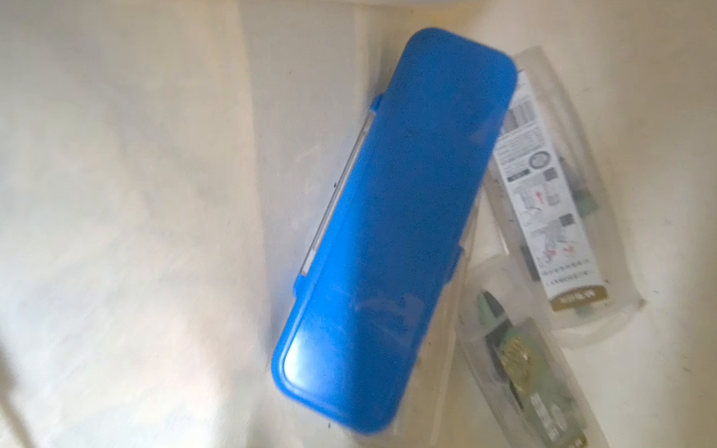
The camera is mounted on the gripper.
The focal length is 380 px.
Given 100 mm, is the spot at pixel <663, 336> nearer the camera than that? Nope
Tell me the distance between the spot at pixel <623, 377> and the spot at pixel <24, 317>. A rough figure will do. Roughly 265 mm
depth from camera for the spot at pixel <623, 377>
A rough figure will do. Roughly 212 mm
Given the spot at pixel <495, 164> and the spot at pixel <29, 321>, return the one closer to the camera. The spot at pixel <29, 321>
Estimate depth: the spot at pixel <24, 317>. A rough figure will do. Roughly 89 mm
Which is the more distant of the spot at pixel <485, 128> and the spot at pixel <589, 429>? The spot at pixel <589, 429>
